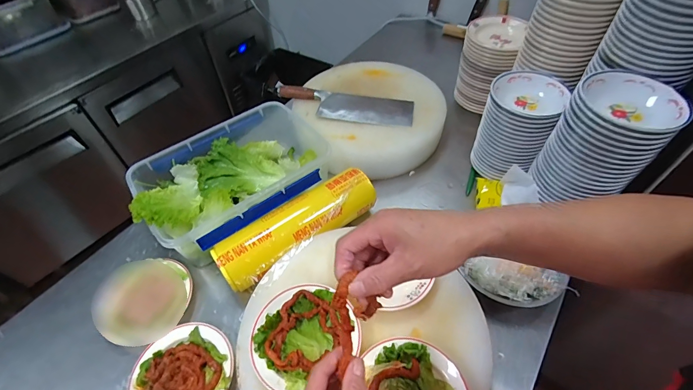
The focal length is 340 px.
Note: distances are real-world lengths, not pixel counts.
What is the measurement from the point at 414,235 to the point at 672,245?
0.21 m

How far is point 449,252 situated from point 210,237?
1.502ft

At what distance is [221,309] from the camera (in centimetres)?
61.6

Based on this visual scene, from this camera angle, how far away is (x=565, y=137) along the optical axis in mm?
540

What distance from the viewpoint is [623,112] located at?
0.51 metres

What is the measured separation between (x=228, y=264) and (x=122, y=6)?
1167mm

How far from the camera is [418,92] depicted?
88.6cm

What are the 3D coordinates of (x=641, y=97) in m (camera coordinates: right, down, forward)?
(0.447, -0.149, 0.517)

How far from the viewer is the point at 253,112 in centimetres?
78.2

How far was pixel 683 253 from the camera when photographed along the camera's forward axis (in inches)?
11.04

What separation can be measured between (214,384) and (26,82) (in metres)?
1.34

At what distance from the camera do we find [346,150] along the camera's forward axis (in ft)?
2.51

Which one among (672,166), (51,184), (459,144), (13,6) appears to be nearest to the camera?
(672,166)

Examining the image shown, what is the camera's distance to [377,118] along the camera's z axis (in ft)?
2.70

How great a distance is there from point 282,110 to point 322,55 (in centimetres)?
171.8

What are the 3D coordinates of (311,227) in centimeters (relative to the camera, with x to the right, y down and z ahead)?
(-6.6, 6.0, 63.2)

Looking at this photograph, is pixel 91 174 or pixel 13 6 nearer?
pixel 13 6

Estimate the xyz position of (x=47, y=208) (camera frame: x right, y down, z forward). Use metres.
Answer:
(-1.283, 0.059, 1.463)

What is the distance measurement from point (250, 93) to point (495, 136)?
1360 mm

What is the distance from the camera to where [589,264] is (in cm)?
29.9

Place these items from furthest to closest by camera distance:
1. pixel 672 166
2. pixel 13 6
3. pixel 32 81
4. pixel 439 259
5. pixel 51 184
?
pixel 51 184
pixel 32 81
pixel 13 6
pixel 672 166
pixel 439 259

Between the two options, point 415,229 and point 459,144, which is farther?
point 459,144

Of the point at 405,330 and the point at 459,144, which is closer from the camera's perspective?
the point at 405,330
